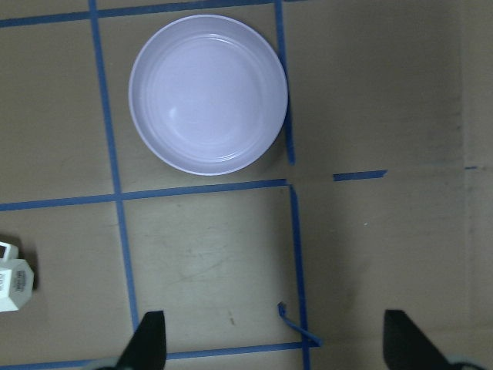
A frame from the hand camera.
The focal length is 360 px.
The plate near (208, 88) is the target; the vertical direction the cup needs to travel in the image is up.
Taking the cup as reference, the plate near (208, 88) appears on the right side in the photo.
